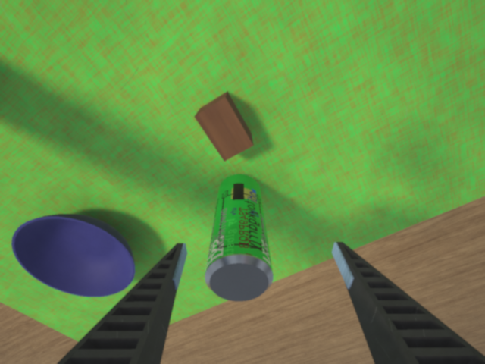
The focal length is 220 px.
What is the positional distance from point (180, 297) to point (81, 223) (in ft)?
0.669

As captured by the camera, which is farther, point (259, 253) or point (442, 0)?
point (442, 0)

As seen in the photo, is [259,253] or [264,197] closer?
[259,253]

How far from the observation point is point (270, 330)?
68.52 inches

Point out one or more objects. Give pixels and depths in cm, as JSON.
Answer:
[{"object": "bowl", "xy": [75, 254], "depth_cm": 33.3}, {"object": "block", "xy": [224, 127], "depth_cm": 20.8}, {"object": "can", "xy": [239, 241], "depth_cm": 17.2}]

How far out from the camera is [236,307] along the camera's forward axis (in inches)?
62.55

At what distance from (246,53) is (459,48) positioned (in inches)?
7.91

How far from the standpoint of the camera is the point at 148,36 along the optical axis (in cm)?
20.5

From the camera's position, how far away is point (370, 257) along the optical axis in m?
1.350

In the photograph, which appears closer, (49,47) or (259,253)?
(259,253)

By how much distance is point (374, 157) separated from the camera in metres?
0.266

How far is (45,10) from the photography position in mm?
195

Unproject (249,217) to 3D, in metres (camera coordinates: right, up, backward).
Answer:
(0.006, -0.032, -0.201)

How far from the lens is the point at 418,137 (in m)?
0.254

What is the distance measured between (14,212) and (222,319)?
1.684m

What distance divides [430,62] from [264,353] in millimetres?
2320

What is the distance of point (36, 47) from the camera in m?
0.208

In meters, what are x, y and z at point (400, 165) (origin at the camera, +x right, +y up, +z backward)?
(0.192, 0.020, -0.272)
